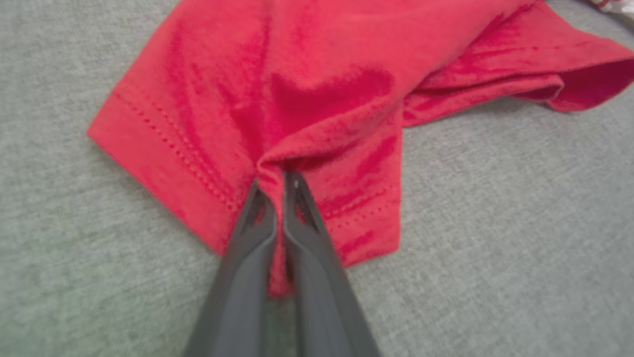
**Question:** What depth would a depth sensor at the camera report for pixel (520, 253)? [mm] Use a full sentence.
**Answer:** From the lens, pixel (520, 253) is about 111 mm away.

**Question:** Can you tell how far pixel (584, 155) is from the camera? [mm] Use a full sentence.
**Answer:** Pixel (584, 155) has a depth from the camera of 138 mm.

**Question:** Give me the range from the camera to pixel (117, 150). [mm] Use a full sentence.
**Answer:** The estimated depth of pixel (117, 150) from the camera is 85 mm.

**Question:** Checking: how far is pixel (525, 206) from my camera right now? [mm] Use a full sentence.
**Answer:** The camera sees pixel (525, 206) at a depth of 119 mm.

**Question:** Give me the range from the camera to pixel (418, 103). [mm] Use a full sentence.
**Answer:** Pixel (418, 103) is at a depth of 120 mm.

